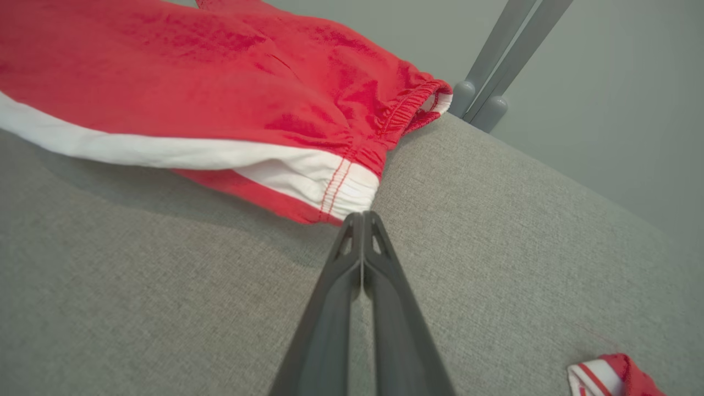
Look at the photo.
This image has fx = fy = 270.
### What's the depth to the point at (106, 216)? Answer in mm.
around 167 mm

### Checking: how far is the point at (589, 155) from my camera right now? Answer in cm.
around 47.8 cm

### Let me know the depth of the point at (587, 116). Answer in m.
around 0.436 m

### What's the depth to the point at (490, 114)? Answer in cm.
around 52.4 cm

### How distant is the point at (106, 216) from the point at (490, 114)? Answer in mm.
around 584 mm

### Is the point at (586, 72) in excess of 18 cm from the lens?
yes

